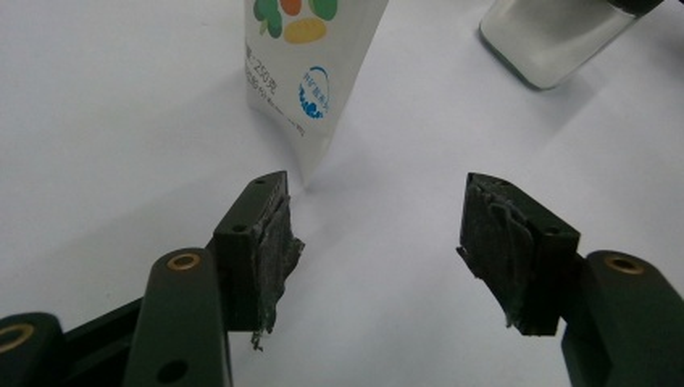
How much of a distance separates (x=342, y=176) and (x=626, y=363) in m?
0.126

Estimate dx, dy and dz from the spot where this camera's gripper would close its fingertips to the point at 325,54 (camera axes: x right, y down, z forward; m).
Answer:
(-0.015, -0.047, 0.001)

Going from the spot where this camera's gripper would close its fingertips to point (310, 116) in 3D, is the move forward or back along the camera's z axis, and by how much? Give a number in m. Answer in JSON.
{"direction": "forward", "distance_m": 0.021}

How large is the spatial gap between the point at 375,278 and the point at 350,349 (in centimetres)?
3.0

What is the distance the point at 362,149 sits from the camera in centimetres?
17.5

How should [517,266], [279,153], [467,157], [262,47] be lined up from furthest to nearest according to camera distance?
1. [467,157]
2. [279,153]
3. [262,47]
4. [517,266]

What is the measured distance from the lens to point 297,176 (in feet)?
0.514

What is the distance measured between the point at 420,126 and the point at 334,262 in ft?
0.310

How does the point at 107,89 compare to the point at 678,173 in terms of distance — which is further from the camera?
the point at 678,173

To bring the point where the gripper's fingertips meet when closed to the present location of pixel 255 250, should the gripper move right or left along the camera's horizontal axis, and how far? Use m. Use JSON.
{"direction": "left", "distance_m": 0.027}

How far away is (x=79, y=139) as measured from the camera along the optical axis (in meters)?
0.136

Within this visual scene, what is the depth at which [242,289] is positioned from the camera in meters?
0.072

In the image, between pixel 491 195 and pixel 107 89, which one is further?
pixel 107 89

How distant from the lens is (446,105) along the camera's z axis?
0.685 feet

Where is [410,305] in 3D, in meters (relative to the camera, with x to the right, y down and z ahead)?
(0.028, 0.046, 0.145)

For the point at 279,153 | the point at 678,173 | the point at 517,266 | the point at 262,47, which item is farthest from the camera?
the point at 678,173

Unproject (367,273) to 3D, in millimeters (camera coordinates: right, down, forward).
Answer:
(10, 33, 146)

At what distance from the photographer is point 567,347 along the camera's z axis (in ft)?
0.231

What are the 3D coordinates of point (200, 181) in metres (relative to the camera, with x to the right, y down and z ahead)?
(-0.058, -0.005, 0.142)

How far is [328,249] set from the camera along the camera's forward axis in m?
0.146

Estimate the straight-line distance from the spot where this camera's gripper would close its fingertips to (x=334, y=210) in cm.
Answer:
4.5

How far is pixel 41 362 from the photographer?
0.049 meters

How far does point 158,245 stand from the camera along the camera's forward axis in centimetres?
12.7

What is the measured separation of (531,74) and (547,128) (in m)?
0.038

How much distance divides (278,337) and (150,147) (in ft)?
0.300

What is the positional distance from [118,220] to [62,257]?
0.065 feet

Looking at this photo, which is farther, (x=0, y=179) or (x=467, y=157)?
(x=467, y=157)
